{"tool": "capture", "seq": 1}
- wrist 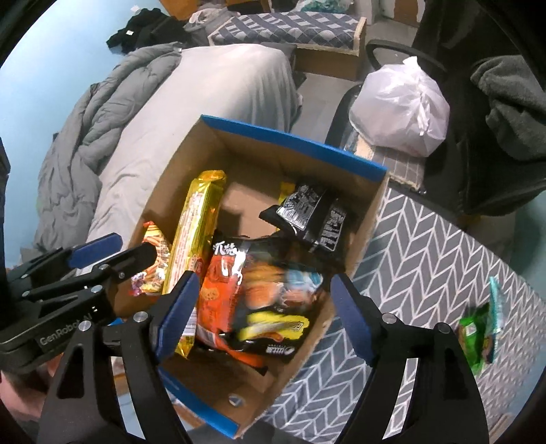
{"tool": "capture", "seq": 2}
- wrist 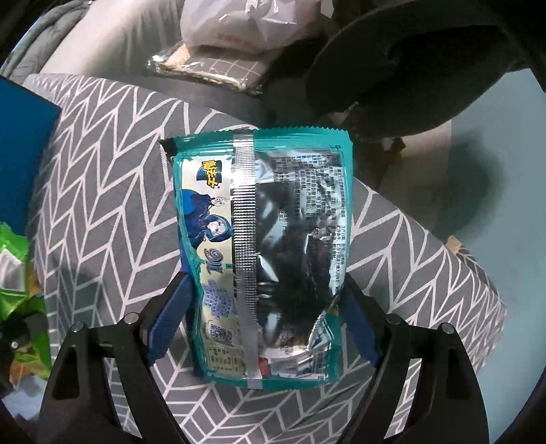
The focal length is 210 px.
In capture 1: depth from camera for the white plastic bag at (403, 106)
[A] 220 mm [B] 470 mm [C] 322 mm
[C] 322 mm
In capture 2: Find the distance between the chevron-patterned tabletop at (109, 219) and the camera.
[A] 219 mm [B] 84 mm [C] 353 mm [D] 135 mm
[D] 135 mm
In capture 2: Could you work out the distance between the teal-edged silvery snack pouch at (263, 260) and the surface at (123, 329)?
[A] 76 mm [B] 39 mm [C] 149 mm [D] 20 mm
[A] 76 mm
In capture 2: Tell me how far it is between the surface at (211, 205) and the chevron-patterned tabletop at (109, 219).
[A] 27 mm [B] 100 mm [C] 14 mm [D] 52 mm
[B] 100 mm
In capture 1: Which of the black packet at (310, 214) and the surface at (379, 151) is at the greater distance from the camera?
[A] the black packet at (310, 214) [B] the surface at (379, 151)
[B] the surface at (379, 151)
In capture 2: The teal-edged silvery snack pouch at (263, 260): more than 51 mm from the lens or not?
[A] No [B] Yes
[B] Yes
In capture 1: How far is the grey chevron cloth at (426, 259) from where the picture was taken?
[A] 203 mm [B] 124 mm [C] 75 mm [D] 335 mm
[A] 203 mm
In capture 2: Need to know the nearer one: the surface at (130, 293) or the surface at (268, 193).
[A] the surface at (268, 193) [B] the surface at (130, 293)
[A] the surface at (268, 193)
